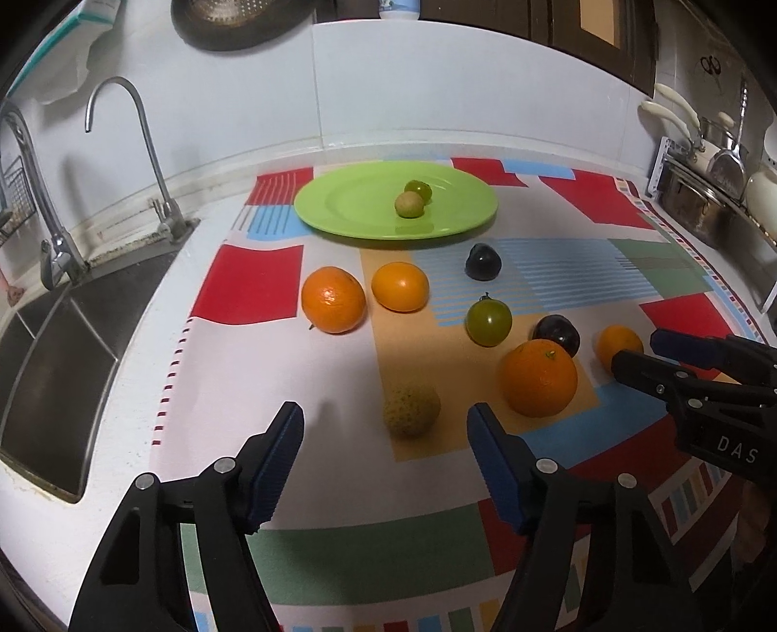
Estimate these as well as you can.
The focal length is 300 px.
The green plate at pixel (339, 214) is the destination. Which way should the green tomato at pixel (488, 321) be pushed: left or right?
left
The small yellow-green fruit at pixel (408, 203) stays put; to reach it, must the rough yellowish fruit at pixel (411, 410) move farther from the camera or closer to it?
farther
In comparison to the small yellow-green fruit at pixel (408, 203), how is the green tomato at pixel (488, 321) placed relative to the camera: closer or farther?
closer
The green tomato at pixel (488, 321) doesn't move. Which direction in the frame, up or down, does the green plate at pixel (339, 214) have to travel to reach it?
down
Where the rough yellowish fruit at pixel (411, 410) currently is, that's where the green plate at pixel (339, 214) should go; what's the move in the camera's left/right, up/down and forward/back directions?
right by 57 mm, then down by 150 mm, then back by 153 mm
